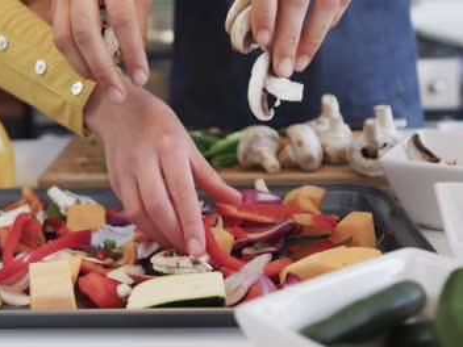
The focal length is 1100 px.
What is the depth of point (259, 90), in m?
0.793
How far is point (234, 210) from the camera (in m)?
0.939
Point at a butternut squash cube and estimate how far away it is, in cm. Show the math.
Pixel: (328, 262)
Endpoints: (279, 275), (378, 250)
Apparent size = √((378 − 279)² + (275 − 250)²) = 102 px
Real size ≈ 7.4 cm
Distance from the camera = focal length × real size / apparent size = 1100 × 7.4 / 102 = 79.8 cm
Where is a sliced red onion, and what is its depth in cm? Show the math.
Pixel: (265, 234)
Endpoints: (233, 246), (293, 225)
Apparent size = √((293 − 233)² + (246 − 225)²) = 64 px
Real size ≈ 5.3 cm
Distance from the camera = focal length × real size / apparent size = 1100 × 5.3 / 64 = 91.1 cm
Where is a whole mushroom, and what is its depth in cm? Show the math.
Pixel: (374, 142)
Endpoints: (359, 172), (389, 107)
Apparent size = √((389 − 359)² + (172 − 107)²) = 72 px
Real size ≈ 7.0 cm
Distance from the camera = focal length × real size / apparent size = 1100 × 7.0 / 72 = 106.9 cm
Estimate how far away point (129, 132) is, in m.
0.897
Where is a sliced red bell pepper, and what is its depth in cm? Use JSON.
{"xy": [40, 255], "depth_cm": 87.5}
